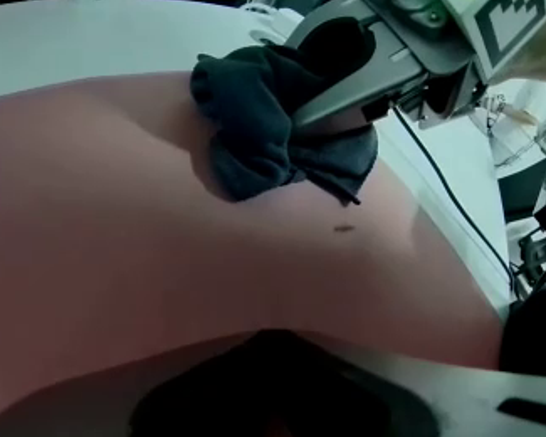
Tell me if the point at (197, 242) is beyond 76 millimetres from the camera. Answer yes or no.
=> yes
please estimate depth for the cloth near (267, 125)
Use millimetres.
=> ~123 millimetres
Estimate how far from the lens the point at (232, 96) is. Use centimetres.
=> ~12.3 centimetres
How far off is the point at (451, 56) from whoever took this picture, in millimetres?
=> ~104 millimetres
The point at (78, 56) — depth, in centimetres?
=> ~14.0 centimetres
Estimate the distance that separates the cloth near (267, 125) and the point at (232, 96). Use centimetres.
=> ~2.5 centimetres
